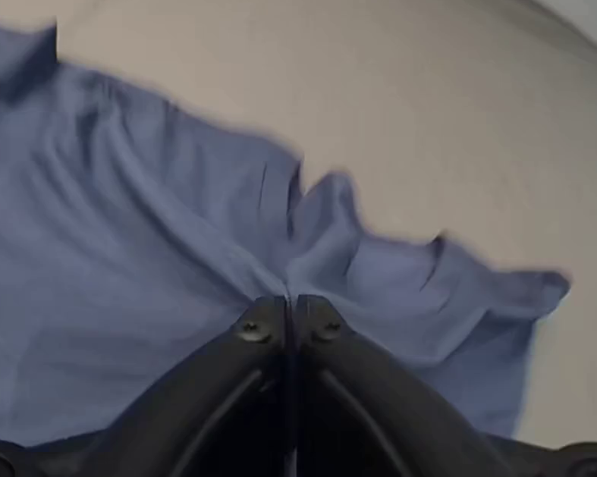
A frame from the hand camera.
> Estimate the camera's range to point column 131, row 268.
216 mm
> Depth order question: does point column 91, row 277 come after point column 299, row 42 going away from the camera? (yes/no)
no
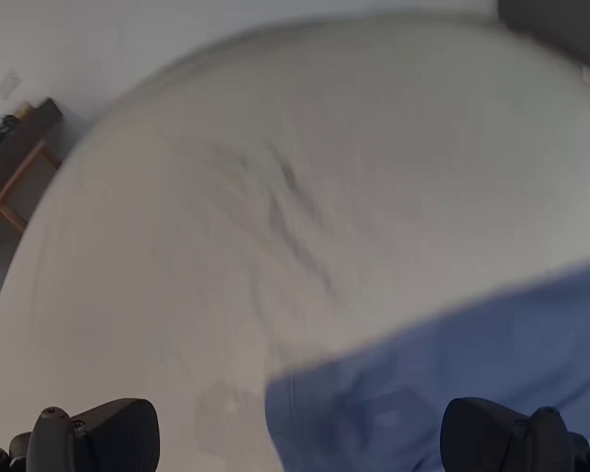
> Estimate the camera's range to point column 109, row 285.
290 mm
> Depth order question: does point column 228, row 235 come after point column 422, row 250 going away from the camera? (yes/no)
yes
